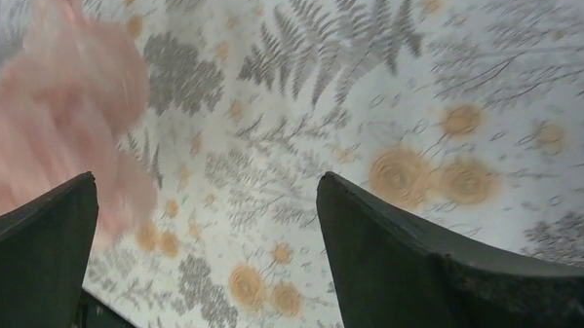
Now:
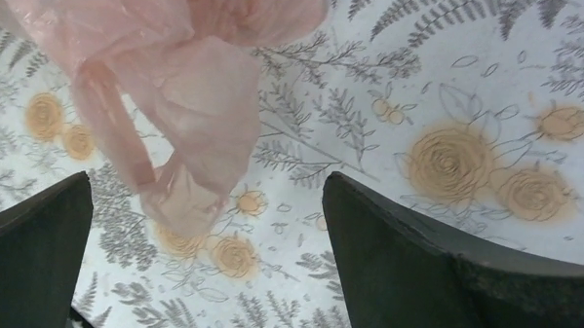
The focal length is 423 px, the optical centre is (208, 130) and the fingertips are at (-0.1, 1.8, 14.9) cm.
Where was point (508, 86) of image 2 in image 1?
[412, 107]
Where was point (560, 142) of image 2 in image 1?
[465, 135]
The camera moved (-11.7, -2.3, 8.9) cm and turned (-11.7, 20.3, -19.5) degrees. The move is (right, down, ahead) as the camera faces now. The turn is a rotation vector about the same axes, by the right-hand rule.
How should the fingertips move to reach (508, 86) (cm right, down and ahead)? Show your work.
Match in image 1: (412, 107)
Lens distortion: small
Without the rotation = (412, 107) rotated by (11.7, -20.3, 19.5) degrees = (263, 66)
Disparity in x = 263 - 508 = -245 px
Pixels from centre = 263 - 208 = 55 px
Depth = (focal length × move right - pixels from centre × move ahead) / disparity = (423 × (-11.7) - 55 × 8.9) / (-245) = (-4949.1 - 489.5) / (-245) = -5438.6 / (-245) = 22.2 cm
Right of the camera ≈ 15.9 cm
Down from the camera ≈ -2.4 cm
From the fingertips = (right, down, depth) - fingertips = (15.9, -2.4, 22.2) - (-0.1, 1.8, 14.9) = (16.0, -4.2, 7.3) cm
Between the fingers? no
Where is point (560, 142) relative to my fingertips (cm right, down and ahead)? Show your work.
Match in image 1: (465, 135)
Lens distortion: small
Without the rotation = (465, 135) rotated by (11.7, -20.3, 19.5) degrees = (292, 105)
Disparity in x = 292 - 560 = -268 px
Pixels from centre = 292 - 208 = 84 px
Depth = (focal length × move right - pixels from centre × move ahead) / disparity = (423 × (-11.7) - 84 × 8.9) / (-268) = (-4949.1 - 747.6) / (-268) = -5696.7 / (-268) = 21.3 cm
Right of the camera ≈ 18.0 cm
Down from the camera ≈ 0.6 cm
From the fingertips = (right, down, depth) - fingertips = (18.0, 0.6, 21.3) - (-0.1, 1.8, 14.9) = (18.1, -1.2, 6.4) cm
Between the fingers? no
